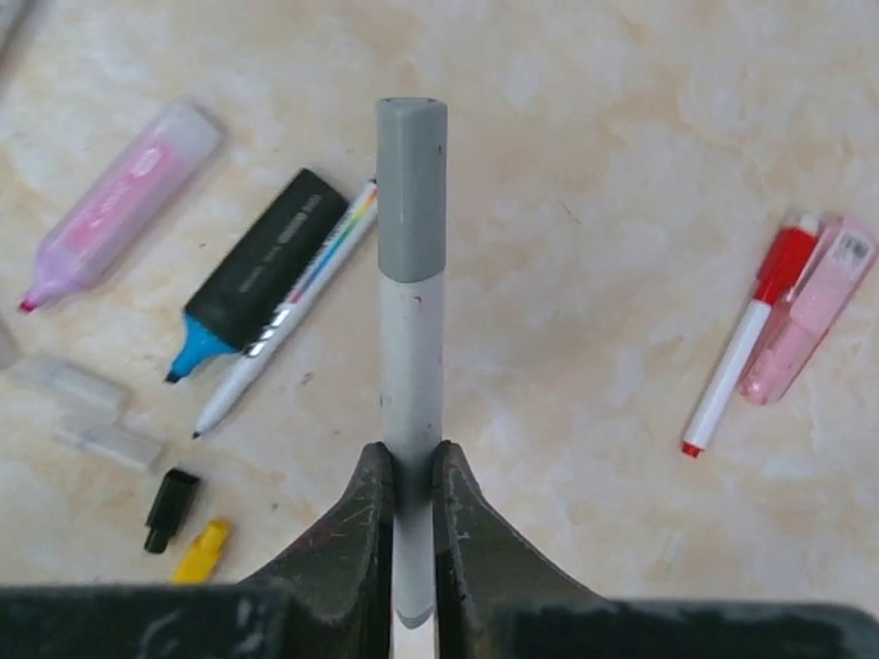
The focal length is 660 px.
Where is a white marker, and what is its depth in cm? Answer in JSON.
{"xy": [412, 117], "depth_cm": 10.5}
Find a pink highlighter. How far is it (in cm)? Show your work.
Location: (79, 250)
Endpoints: (25, 311), (203, 114)
Size in pixels = √((203 − 25)² + (311 − 114)²) = 266 px
Physical size ≈ 10.3 cm
Distance = focal length × physical size ÷ size in pixels = 660 × 10.3 ÷ 266 = 25.6 cm
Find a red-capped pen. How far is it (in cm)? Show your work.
Location: (785, 262)
Endpoints: (689, 454), (808, 215)
Size in pixels = √((808 − 689)² + (454 − 215)²) = 267 px
Physical size ≈ 11.2 cm
Distance = focal length × physical size ÷ size in pixels = 660 × 11.2 ÷ 267 = 27.7 cm
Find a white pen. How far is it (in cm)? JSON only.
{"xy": [349, 232], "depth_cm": 25.9}
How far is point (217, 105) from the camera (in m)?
0.260
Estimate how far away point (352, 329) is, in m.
0.273
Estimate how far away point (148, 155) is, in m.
0.246
